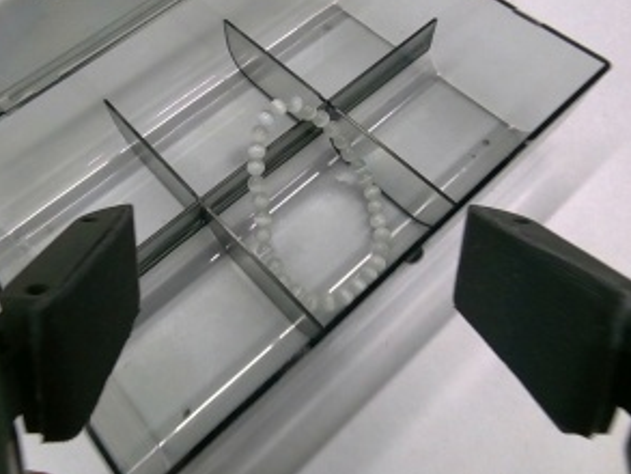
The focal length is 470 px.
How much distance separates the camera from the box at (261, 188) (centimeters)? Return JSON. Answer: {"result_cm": 17.9}
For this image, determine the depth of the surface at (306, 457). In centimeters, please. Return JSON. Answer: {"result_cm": 14.6}
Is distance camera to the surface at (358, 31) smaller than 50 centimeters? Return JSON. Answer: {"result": true}
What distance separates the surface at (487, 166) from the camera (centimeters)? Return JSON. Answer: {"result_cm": 19.0}
